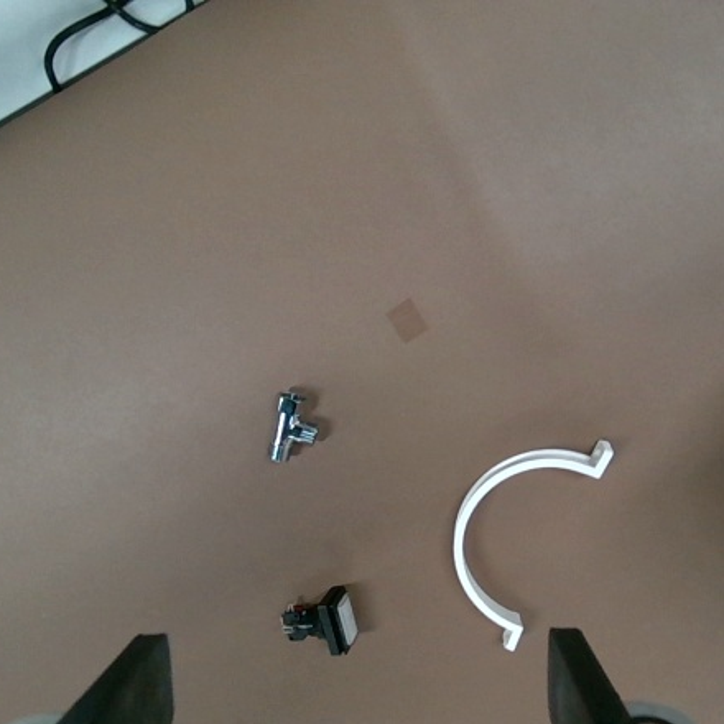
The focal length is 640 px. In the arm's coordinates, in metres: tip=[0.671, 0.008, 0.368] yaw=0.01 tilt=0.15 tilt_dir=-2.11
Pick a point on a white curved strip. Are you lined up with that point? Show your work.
White curved strip: pixel (538, 459)
Where the gripper would land: (425, 380)
Offset right in the image ≈ 0.092 m
Offset up in the image ≈ -0.065 m
Image right, in the arm's axes = (cos(yaw), sin(yaw)) = (cos(0.01), sin(0.01)) = (1.000, 0.010)
Image up, in the arm's axes = (-sin(yaw), cos(yaw)) = (-0.010, 1.000)
Move = offset right × image right + offset up × image up = 0.092 × (1.000, 0.010) + (-0.065) × (-0.010, 1.000) = (0.093, -0.064) m
Goal = tip + move = (0.671, 0.008) + (0.093, -0.064) = (0.764, -0.056) m
Length of the move = √(0.093² + (-0.064)²) = 0.113 m
Lined up (within 0.02 m)? 0.113 ≥ 0.02, so no
